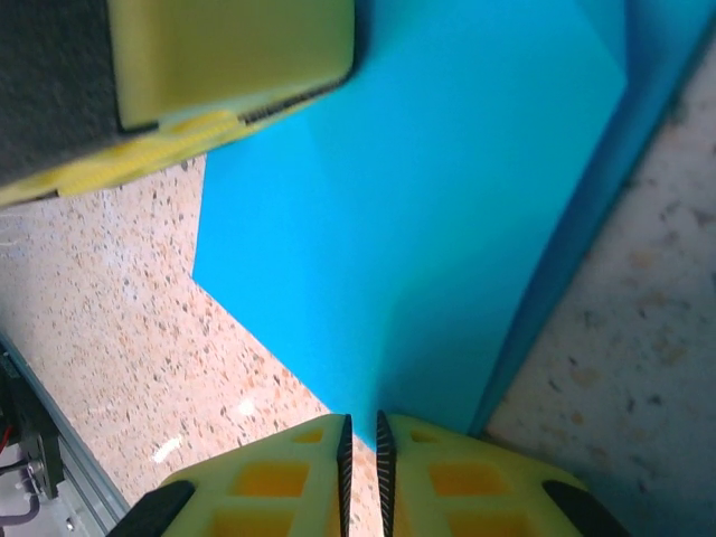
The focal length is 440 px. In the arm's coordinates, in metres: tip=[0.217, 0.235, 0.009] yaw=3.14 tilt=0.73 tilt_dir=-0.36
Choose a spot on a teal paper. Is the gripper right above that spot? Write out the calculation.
Teal paper: pixel (376, 229)
Where the gripper would land: (375, 429)
Gap right in the picture: about 0.002 m
Gap up in the picture: about 0.044 m
Picture right, in the arm's axes = (cos(yaw), sin(yaw)) = (cos(3.14), sin(3.14)) = (-1.000, 0.002)
Picture up, in the arm's axes = (-sin(yaw), cos(yaw)) = (-0.002, -1.000)
Move = gap right * picture right + gap up * picture up = 0.002 * (-1.000, 0.002) + 0.044 * (-0.002, -1.000) = (-0.002, -0.044) m
New position = tip + move = (0.217, 0.235) + (-0.002, -0.044) = (0.215, 0.191) m
Length of the move = sqrt((-0.002)^2 + (-0.044)^2) = 0.044 m
Lined up (within 0.02 m)? 0.044 >= 0.02, so no
